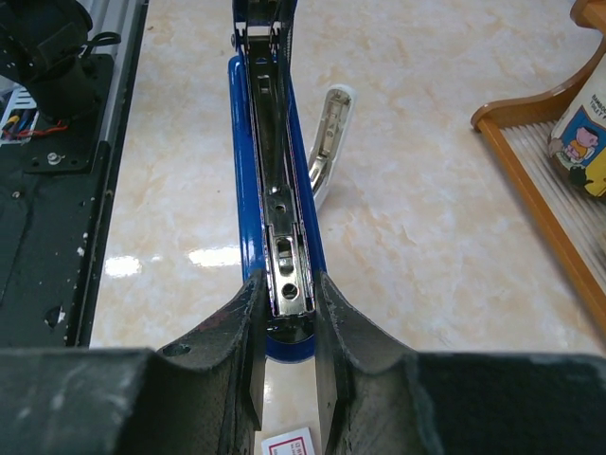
Where along the depth axis is the surface at (2,241), counting from the camera?
36.0 cm
If I drew a straight line from the surface at (18,286) to the surface at (313,429), how long would it be?
29.7 cm
What's the distance from my viewpoint to the surface at (313,429)?
29.6 cm
closer to camera: the surface at (375,217) or the surface at (220,374)?
The surface at (220,374)
For this image, determine the depth of the surface at (18,286).
34.0 cm
Find the depth of the surface at (281,175).
15.5 cm
